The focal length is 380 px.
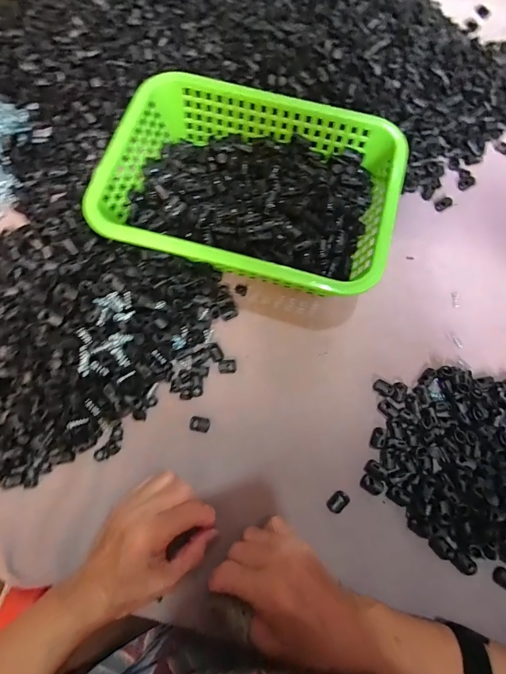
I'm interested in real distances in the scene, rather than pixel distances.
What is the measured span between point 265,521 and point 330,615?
89mm

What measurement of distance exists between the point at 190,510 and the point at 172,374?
0.442 feet

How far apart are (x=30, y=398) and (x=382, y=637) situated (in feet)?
1.177

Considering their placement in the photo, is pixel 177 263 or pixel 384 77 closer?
pixel 177 263

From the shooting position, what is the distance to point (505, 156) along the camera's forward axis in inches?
20.00

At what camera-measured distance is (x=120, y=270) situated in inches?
14.52

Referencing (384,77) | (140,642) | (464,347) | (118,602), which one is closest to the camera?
(118,602)

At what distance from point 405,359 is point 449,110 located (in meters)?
0.331

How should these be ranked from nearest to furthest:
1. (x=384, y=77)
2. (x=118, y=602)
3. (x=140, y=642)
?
(x=118, y=602) < (x=140, y=642) < (x=384, y=77)

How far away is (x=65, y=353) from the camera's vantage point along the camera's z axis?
35.1 cm

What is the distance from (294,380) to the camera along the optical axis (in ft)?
1.307

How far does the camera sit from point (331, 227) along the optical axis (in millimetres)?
396

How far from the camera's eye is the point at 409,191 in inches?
18.81

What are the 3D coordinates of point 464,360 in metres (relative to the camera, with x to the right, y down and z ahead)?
(0.231, 0.025, 0.410)

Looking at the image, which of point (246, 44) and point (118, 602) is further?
point (246, 44)

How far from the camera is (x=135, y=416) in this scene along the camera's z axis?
0.379m

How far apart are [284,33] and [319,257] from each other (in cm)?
30.2

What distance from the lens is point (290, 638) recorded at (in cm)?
28.3

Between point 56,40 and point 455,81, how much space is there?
0.508 m

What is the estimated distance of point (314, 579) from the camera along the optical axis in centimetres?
29.9

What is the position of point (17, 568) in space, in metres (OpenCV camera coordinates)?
(-0.213, 0.209, 0.339)

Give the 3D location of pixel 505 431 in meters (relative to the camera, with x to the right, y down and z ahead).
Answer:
(0.254, 0.095, 0.376)

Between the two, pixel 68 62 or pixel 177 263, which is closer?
pixel 177 263
